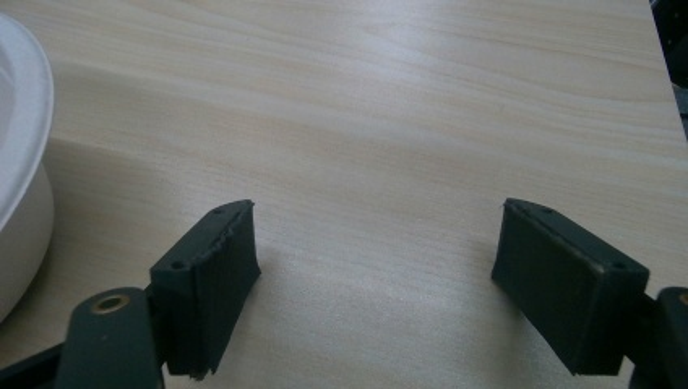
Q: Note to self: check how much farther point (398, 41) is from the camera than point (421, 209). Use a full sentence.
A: The depth offset of point (398, 41) relative to point (421, 209) is 4.2 centimetres.
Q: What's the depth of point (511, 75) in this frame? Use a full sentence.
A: The camera is separated from point (511, 75) by 15.1 centimetres.
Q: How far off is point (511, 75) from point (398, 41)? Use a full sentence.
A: Point (398, 41) and point (511, 75) sit about 5.2 centimetres from each other.
